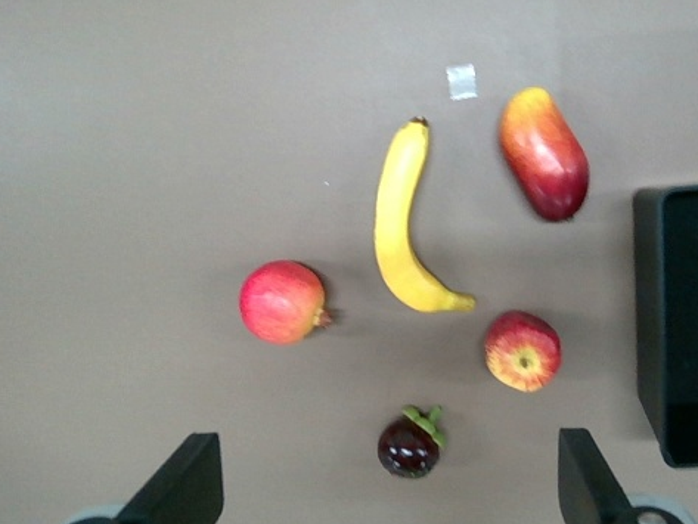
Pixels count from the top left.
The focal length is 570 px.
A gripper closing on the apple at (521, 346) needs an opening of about 68 mm.
